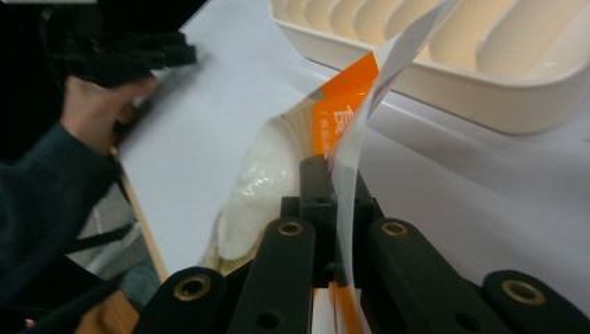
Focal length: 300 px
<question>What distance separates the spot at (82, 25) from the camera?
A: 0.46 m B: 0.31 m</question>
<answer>B</answer>
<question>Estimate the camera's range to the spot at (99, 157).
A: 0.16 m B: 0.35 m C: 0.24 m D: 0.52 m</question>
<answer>B</answer>
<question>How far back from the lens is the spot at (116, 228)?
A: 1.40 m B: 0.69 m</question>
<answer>A</answer>
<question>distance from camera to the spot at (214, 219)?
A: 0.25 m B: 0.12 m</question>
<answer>A</answer>
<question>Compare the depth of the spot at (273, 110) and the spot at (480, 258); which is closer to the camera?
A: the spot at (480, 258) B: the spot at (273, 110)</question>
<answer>A</answer>
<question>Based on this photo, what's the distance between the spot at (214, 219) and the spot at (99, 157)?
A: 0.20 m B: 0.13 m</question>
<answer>A</answer>
